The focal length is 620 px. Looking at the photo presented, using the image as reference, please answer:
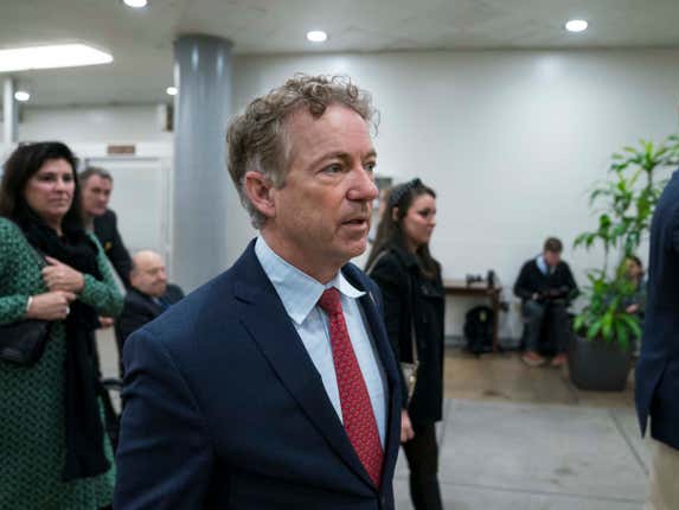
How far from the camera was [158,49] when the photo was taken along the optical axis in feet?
23.6

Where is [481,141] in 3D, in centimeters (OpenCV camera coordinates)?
(166, -132, 720)

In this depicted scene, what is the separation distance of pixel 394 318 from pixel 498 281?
16.6 ft

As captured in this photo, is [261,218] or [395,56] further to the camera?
[395,56]

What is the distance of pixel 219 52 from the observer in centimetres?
679

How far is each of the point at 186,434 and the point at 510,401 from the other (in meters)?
4.63

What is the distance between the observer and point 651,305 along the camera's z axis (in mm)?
1850

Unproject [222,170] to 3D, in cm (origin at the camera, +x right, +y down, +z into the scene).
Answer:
(-130, -94, 683)

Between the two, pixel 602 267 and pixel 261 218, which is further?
pixel 602 267

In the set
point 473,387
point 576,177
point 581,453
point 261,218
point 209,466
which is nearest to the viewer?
point 209,466

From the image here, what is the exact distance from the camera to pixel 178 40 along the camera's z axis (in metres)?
6.70

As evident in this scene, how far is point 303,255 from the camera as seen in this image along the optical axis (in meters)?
1.05

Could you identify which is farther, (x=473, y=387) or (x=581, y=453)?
(x=473, y=387)

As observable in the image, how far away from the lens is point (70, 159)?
219 cm

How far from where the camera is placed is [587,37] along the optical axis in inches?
256

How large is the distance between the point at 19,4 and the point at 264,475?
6.18 meters

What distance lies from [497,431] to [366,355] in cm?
349

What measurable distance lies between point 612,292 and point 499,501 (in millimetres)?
2847

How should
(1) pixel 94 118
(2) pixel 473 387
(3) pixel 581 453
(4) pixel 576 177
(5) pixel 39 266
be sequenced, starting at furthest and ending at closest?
1. (1) pixel 94 118
2. (4) pixel 576 177
3. (2) pixel 473 387
4. (3) pixel 581 453
5. (5) pixel 39 266

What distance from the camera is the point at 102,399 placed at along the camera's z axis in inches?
92.9

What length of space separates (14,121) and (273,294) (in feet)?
30.8

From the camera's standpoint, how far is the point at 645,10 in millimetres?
5658

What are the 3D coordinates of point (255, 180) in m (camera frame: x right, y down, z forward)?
(-0.14, -0.13, 1.05)
